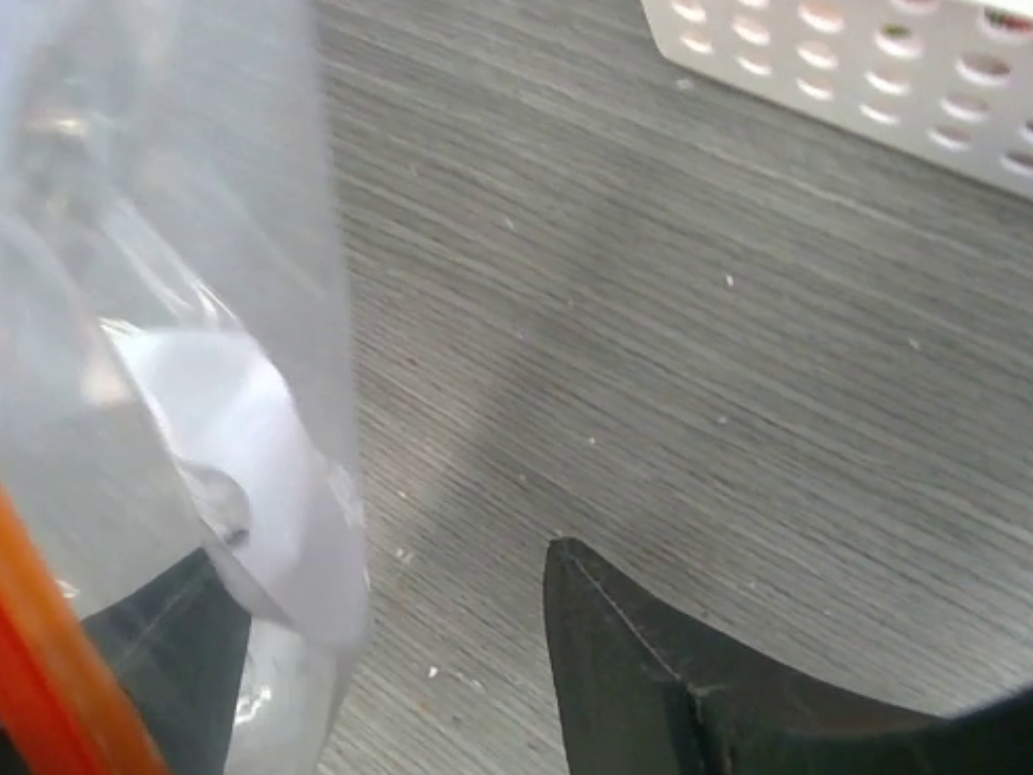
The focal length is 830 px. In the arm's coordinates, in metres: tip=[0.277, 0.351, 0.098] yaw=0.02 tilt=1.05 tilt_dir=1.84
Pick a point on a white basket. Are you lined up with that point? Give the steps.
White basket: pixel (951, 55)
Where the gripper would land if lowered vertically: (394, 554)
Error right in the image ≈ 0.096 m
Error up in the image ≈ 0.087 m
Image right, in the arm's axes = (cos(yaw), sin(yaw)) = (cos(0.02), sin(0.02)) = (1.000, 0.020)
Image up, in the arm's axes = (-sin(yaw), cos(yaw)) = (-0.020, 1.000)
Move = error right · image right + error up · image up = 0.096 · (1.000, 0.020) + 0.087 · (-0.020, 1.000) = (0.094, 0.089) m
New position = tip + move = (0.277, 0.351) + (0.094, 0.089) = (0.371, 0.440) m
Length of the move = √(0.094² + 0.089²) = 0.129 m
Lined up (within 0.02 m)? 0.129 ≥ 0.02, so no
